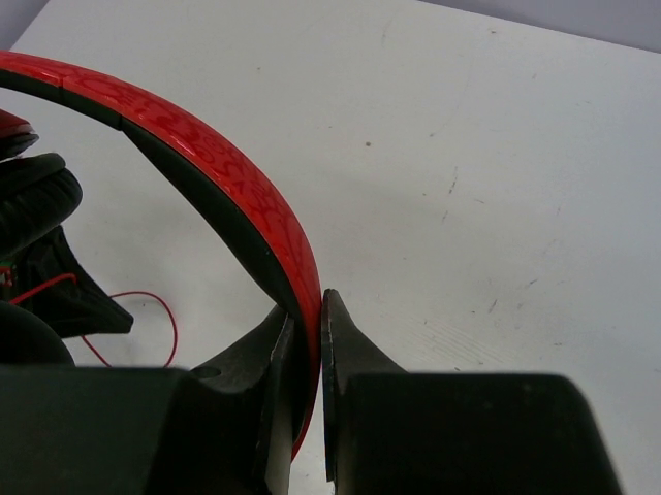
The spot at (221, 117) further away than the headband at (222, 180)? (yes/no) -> Yes.
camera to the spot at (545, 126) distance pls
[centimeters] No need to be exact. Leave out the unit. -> 43
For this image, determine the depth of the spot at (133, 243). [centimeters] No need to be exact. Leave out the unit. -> 51
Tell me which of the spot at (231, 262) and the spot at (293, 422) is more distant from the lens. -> spot at (231, 262)
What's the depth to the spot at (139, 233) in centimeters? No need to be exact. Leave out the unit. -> 52
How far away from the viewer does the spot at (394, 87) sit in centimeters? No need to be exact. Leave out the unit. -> 49
